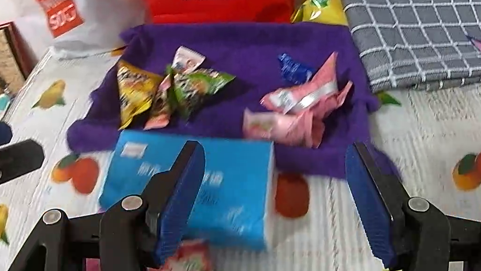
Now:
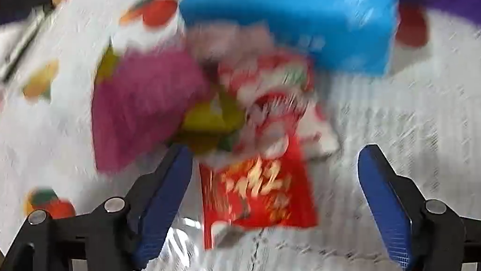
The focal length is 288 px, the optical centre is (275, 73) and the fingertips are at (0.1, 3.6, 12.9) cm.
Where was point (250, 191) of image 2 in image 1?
out of view
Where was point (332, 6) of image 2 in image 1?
[213, 222]
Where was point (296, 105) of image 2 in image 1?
out of view
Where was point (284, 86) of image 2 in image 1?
out of view
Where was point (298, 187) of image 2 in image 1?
out of view
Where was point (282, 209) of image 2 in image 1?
out of view
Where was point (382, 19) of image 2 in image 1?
[253, 232]
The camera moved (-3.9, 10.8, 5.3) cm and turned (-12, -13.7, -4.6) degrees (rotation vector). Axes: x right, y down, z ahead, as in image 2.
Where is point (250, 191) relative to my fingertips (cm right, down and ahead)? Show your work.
In image 1: out of view, so can't triangulate
Depth ~ 14.2 cm
Right of the camera ~ -1.3 cm
Down from the camera ~ 6.2 cm
From the fingertips = (right, down, depth) - fingertips = (-1.3, 6.2, 14.2) - (0.1, 3.6, 12.9) = (-1.4, 2.6, 1.3) cm
Would closing now pinch that exact spot? no
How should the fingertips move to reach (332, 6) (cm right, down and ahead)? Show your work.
In image 1: (213, 222)
Lens distortion: too large to triangulate
Depth ~ 16.8 cm
Right of the camera = (x - centre x) * depth / focal length = (332 - 275) * 16.8 / 288 = 3.3 cm
Down from the camera = (y - centre y) * depth / focal length = (6 - 73) * 16.8 / 288 = -3.9 cm
From the fingertips = (right, down, depth) - fingertips = (3.3, -3.9, 16.8) - (0.1, 3.6, 12.9) = (3.2, -7.5, 3.9) cm
Would closing now pinch that exact spot? no
